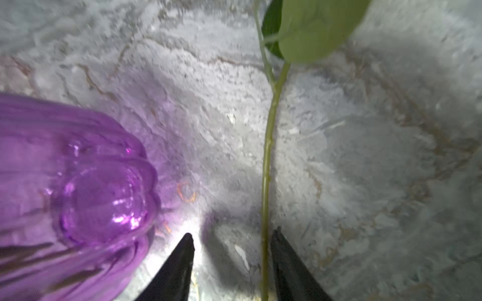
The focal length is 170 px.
Relative to the claw's center line in the wrist camera, how far up or down is the green stem at x=278, y=86, in cm? Use signs: + is up.
+7.1

Camera-to-green stem at x=278, y=86 range, in cm?
11.0

I need to center on the green stem at x=278, y=86. Shift left or right?
right

